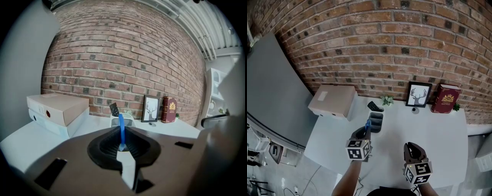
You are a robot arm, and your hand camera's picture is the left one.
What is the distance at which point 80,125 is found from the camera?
9.47 inches

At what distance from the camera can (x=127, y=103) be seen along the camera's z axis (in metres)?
0.413

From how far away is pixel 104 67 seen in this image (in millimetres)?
347

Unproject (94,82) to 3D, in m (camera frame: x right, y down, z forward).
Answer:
(-0.183, -0.106, 0.354)

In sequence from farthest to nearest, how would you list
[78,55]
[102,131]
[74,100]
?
[78,55], [74,100], [102,131]

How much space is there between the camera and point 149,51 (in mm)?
370

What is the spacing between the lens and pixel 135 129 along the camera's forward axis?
0.092 meters

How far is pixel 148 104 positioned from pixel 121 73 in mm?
302

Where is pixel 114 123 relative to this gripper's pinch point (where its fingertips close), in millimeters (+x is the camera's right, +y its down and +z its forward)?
(-38, 48, 105)

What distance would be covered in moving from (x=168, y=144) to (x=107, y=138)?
0.069 metres

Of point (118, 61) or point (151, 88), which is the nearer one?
point (118, 61)

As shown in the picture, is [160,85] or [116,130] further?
[160,85]

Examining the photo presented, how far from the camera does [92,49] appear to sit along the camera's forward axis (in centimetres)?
30.9

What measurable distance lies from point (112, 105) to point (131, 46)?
442 millimetres

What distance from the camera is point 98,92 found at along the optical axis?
0.370m

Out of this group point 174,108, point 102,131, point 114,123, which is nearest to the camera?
point 102,131

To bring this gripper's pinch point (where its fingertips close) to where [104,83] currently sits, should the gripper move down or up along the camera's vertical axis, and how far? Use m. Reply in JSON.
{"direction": "up", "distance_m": 0.154}

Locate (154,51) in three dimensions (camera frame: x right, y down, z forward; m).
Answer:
(0.270, -0.401, 0.375)

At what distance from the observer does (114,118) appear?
8.48 inches

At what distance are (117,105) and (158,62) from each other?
499 mm

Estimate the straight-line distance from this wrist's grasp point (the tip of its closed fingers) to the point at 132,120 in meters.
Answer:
0.119

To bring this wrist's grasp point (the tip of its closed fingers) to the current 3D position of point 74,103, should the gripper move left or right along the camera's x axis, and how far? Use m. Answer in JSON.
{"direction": "left", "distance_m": 0.220}

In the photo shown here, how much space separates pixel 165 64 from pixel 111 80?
504 millimetres

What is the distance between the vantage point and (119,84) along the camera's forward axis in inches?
15.04

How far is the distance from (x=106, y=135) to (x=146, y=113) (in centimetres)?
40.3

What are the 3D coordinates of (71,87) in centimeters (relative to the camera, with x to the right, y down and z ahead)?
(-36.4, -7.6, 33.2)
